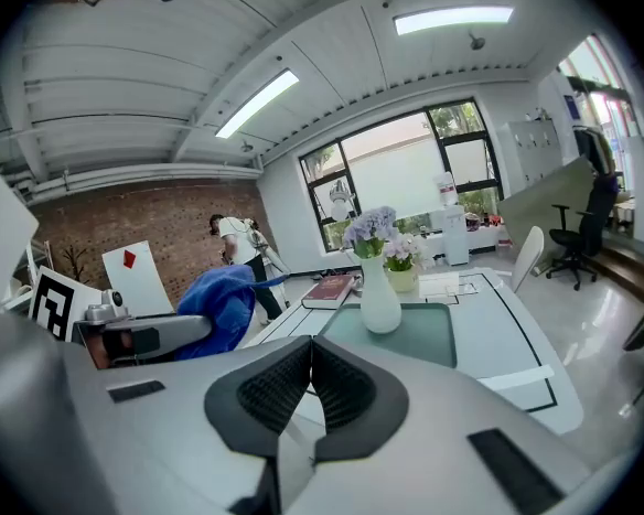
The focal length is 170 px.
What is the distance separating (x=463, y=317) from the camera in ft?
1.15

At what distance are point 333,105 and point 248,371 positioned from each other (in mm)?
3316

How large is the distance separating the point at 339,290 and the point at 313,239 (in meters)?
2.87

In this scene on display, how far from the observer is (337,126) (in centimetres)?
253.6

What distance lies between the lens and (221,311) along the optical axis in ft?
0.44

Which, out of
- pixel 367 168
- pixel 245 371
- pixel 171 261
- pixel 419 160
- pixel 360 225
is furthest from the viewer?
pixel 367 168

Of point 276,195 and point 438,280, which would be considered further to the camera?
point 276,195

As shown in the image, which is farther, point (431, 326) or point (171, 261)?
point (171, 261)

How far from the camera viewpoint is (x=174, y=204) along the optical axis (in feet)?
6.81

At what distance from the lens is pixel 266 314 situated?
86.89 inches

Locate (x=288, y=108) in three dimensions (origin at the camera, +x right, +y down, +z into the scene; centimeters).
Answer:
(-48.9, -224.9, 198.5)

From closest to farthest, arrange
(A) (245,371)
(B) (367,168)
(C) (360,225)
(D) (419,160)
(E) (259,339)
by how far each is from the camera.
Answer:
(A) (245,371), (C) (360,225), (E) (259,339), (D) (419,160), (B) (367,168)

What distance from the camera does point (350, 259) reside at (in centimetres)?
319.0

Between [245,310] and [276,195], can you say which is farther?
[276,195]

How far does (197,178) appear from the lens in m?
2.42

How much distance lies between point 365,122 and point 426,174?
139.2 cm

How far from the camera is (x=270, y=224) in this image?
3.81 metres

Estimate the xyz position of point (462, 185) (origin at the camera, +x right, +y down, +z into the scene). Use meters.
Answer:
(2.355, -1.192, 2.192)

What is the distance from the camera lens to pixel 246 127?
6.854 ft

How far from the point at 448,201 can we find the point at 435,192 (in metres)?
0.60

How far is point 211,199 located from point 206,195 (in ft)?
0.34

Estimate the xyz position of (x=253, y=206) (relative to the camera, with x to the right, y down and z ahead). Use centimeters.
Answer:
(-153.6, -114.0, 346.7)

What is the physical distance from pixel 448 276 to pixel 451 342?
360mm
